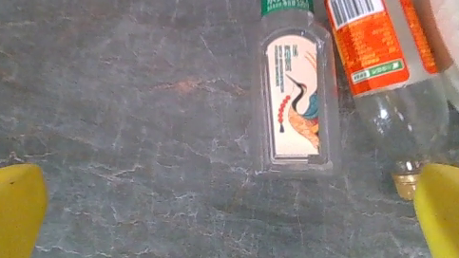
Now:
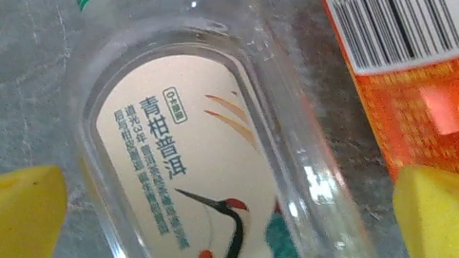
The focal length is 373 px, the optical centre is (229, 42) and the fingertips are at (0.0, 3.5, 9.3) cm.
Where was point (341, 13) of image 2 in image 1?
[333, 3]
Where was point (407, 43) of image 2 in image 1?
[357, 11]
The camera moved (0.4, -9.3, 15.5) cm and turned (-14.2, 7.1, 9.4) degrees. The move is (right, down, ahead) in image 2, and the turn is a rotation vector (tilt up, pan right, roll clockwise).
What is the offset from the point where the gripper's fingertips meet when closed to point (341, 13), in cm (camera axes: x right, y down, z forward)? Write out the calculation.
In image 1: (333, 3)
Lens distortion: small
With the camera's turn undone = (333, 3) rotated by (14.2, -7.1, -9.4) degrees = (274, -106)
Shift in y = -106 - 13 = -119 px
Pixels from centre = -106 - 42 = -148 px
Depth = (focal length · move down - pixels from centre · move ahead) / shift = (373 · (-9.3) - (-148) · 15.5) / (-119) = (-3468.9 - (-2294)) / (-119) = -1174.9 / (-119) = 9.9 cm
Right of the camera = (x - centre x) · depth / focal length = (341 - 229) · 9.9 / 373 = 3.0 cm
Down from the camera = (y - centre y) · depth / focal length = (13 - 42) · 9.9 / 373 = -0.8 cm
From the fingertips = (right, down, depth) - fingertips = (3.0, -0.8, 9.9) - (0.0, 3.5, 9.3) = (3.0, -4.3, 0.6) cm
Between the fingers? no
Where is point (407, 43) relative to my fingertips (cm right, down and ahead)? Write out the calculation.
In image 1: (357, 11)
Lens distortion: small
With the camera's turn undone = (357, 11) rotated by (14.2, -7.1, -9.4) degrees = (299, -101)
Shift in y = -101 - 43 = -144 px
Pixels from centre = -101 - 42 = -143 px
Depth = (focal length · move down - pixels from centre · move ahead) / shift = (373 · (-9.3) - (-143) · 15.5) / (-144) = (-3468.9 - (-2216.5)) / (-144) = -1252.4 / (-144) = 8.7 cm
Right of the camera = (x - centre x) · depth / focal length = (407 - 229) · 8.7 / 373 = 4.2 cm
Down from the camera = (y - centre y) · depth / focal length = (43 - 42) · 8.7 / 373 = 0.0 cm
From the fingertips = (right, down, depth) - fingertips = (4.2, 0.0, 8.7) - (0.0, 3.5, 9.3) = (4.2, -3.5, -0.6) cm
Between the fingers? no
